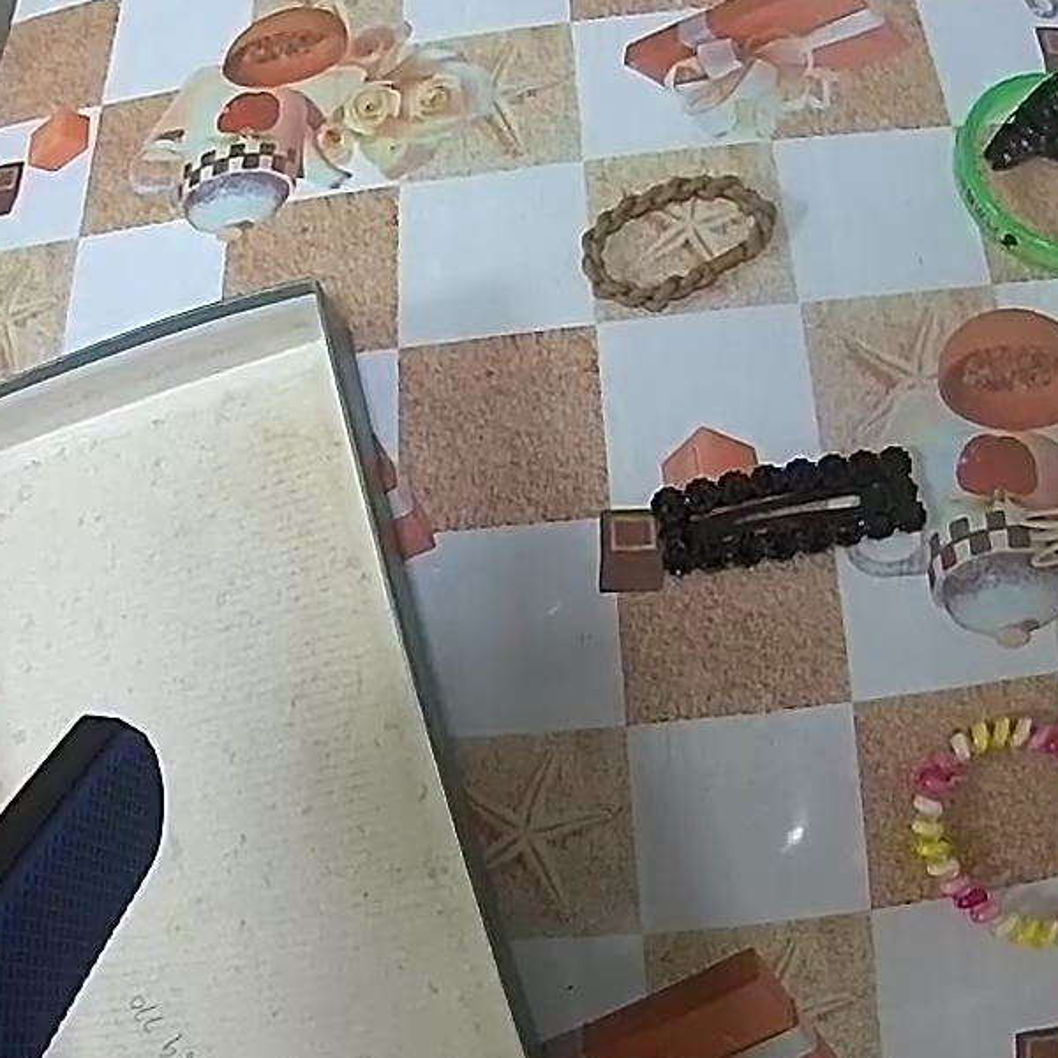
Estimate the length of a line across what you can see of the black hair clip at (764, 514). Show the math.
Actual size ≈ 8.1 cm
Edge pixels: (657, 536), (915, 484)
Apparent size = √((915 − 657)² + (536 − 484)²) = 263 px
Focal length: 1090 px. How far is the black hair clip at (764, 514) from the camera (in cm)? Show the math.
Depth = focal length × actual size ÷ apparent size = 1090 × 8.1 ÷ 263 = 33.6 cm
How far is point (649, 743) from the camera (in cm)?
30.7
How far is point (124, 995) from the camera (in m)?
0.284
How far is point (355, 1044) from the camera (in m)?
0.277
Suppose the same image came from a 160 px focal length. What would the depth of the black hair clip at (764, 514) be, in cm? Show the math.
Depth = focal length × actual size ÷ apparent size = 160 × 8.1 ÷ 263 = 4.9 cm
